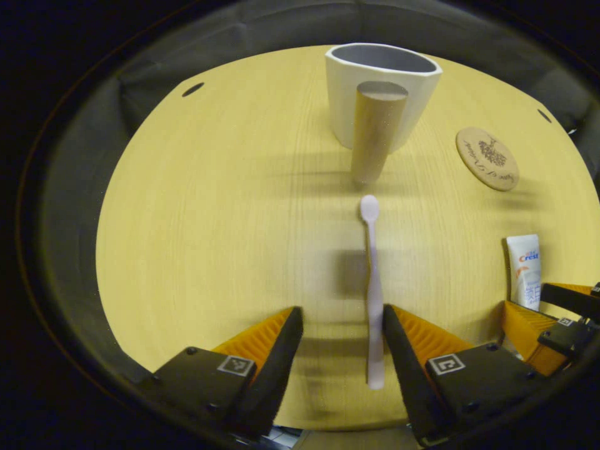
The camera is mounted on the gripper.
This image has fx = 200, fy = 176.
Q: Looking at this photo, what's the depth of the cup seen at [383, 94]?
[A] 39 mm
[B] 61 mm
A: B
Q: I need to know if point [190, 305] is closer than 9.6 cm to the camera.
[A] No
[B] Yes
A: A
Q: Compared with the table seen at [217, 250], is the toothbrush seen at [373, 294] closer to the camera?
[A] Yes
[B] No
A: A
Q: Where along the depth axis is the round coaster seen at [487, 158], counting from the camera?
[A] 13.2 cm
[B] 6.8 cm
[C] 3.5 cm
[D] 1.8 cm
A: A
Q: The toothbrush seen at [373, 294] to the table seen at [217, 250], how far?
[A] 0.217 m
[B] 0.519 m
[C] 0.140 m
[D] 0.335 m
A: C
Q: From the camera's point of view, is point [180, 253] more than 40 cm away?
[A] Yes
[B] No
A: B
